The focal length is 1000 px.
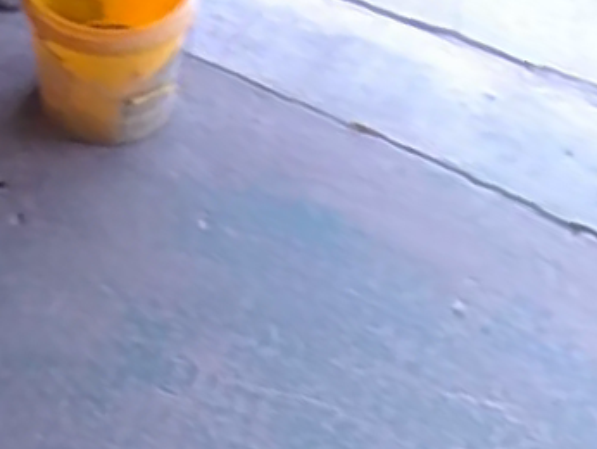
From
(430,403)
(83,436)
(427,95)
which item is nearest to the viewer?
(83,436)

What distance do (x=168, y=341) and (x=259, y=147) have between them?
382mm

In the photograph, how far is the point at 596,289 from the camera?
5.180 feet

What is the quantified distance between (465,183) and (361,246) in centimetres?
22.3

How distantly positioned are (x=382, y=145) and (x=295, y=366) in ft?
1.456

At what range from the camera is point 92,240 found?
57.65 inches

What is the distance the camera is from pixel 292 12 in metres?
1.917

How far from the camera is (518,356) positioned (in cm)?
149.4

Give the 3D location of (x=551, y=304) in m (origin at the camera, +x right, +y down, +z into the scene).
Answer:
(0.357, 0.111, 1.538)

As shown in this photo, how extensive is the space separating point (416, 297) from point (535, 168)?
0.358 meters

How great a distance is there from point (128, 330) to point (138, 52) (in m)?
0.402

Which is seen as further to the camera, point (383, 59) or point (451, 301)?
point (383, 59)

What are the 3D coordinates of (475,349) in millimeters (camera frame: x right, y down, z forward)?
(242, 171, 1486)

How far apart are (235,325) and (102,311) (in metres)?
0.188

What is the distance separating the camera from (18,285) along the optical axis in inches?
55.22

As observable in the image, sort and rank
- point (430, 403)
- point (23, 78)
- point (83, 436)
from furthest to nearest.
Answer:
point (23, 78)
point (430, 403)
point (83, 436)

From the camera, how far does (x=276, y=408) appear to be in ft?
4.501

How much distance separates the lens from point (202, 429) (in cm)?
132.7

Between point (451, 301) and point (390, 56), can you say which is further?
point (390, 56)

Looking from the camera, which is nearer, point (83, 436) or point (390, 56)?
point (83, 436)

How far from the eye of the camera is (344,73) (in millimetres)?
1820

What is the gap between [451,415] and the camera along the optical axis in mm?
1424

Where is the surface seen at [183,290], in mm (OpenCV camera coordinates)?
(-165, 95, 1446)
